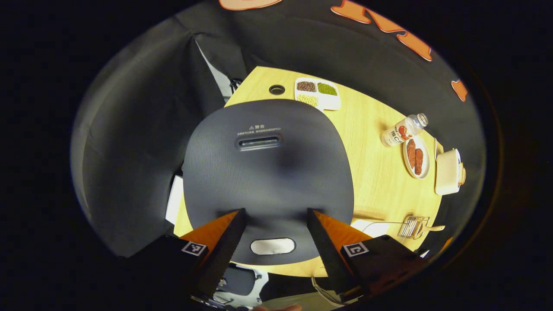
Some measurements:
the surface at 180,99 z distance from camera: 23.9 inches
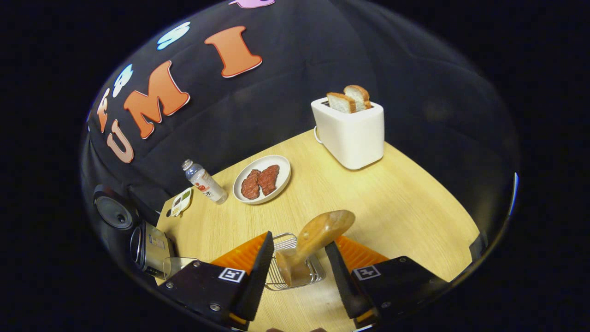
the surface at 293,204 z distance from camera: 13.4 inches
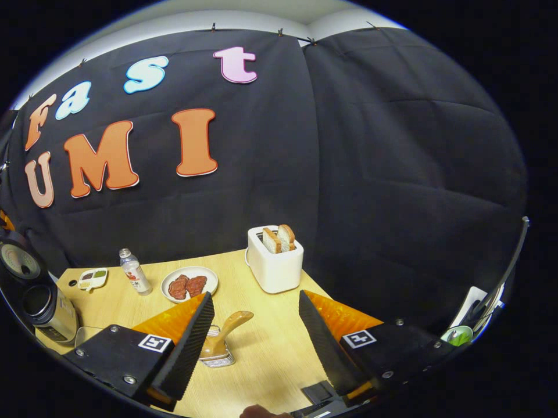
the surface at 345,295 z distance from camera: 30.5 inches
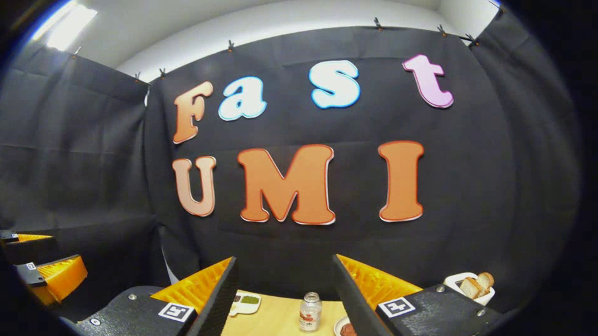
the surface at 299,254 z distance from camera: 26.4 inches
